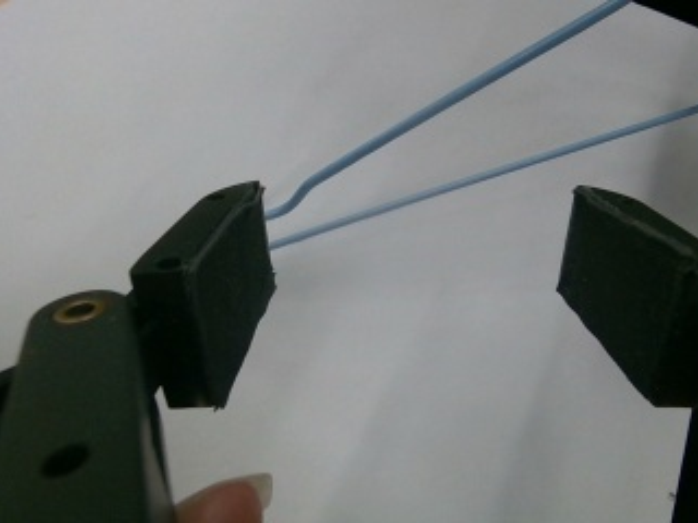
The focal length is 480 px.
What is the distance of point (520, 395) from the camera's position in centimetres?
23.0

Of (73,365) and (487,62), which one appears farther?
(487,62)

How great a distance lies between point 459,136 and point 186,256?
0.877 ft

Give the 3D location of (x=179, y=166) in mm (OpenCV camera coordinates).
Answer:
(-98, -56, 286)

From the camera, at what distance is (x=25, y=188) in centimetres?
27.1

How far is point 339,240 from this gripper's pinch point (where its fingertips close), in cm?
16.2

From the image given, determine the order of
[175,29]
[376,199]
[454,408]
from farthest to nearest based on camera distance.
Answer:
[175,29] → [376,199] → [454,408]

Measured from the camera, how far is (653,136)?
12.77 inches

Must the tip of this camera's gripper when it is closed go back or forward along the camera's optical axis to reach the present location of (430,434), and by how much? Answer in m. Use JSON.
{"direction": "forward", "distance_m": 0.112}

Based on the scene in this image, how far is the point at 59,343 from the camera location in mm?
71

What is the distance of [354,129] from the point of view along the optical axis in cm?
31.0

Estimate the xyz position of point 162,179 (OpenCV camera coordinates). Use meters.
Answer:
(-0.106, -0.047, 0.280)

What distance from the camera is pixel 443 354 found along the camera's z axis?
0.781 feet

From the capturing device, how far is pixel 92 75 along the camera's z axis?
31.8 centimetres

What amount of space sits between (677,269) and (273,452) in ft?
0.599

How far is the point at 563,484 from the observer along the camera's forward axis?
210 mm

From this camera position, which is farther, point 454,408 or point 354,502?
point 454,408

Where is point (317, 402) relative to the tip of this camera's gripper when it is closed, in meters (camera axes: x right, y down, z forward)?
(-0.029, 0.070, 0.116)

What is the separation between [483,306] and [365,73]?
19.1 cm

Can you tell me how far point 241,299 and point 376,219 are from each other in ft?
0.606

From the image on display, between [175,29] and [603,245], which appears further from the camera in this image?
[175,29]

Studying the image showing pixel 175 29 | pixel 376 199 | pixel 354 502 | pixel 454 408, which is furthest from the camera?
pixel 175 29

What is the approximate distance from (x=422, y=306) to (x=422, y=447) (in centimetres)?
7.2

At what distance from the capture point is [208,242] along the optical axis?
3.38 inches

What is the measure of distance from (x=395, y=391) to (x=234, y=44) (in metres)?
0.266

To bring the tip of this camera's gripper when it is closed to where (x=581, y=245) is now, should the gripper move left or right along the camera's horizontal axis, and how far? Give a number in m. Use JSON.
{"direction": "right", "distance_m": 0.039}

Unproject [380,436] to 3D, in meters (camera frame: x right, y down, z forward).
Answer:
(0.015, 0.081, 0.217)
